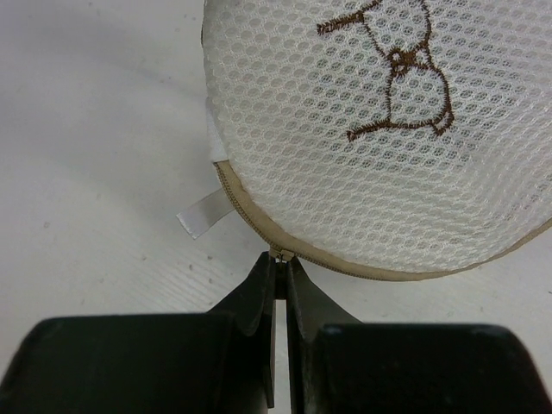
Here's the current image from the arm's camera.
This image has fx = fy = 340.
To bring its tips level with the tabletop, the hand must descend 90 millimetres.
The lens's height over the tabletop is 239 millimetres.
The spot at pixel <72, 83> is 0 millimetres above the tabletop.
